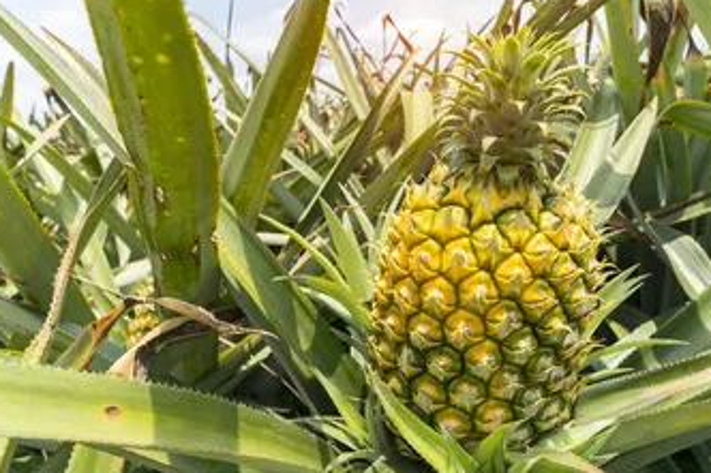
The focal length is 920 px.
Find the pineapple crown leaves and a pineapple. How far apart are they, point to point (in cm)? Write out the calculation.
Pineapple crown leaves: pixel (510, 108), depth ≈ 47.8 cm
Pineapple: pixel (493, 253), depth ≈ 46.7 cm
Offset in the image plane ≈ 7.6 cm
Depth offset = 47.8 - 46.7 = 1.1 cm
Distance = sqrt(offset in the image plane^2 + depth offset^2) = sqrt(7.6^2 + 1.1^2) = 7.7 cm
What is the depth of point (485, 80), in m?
0.485
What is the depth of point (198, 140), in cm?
40.5
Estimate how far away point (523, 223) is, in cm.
47.4
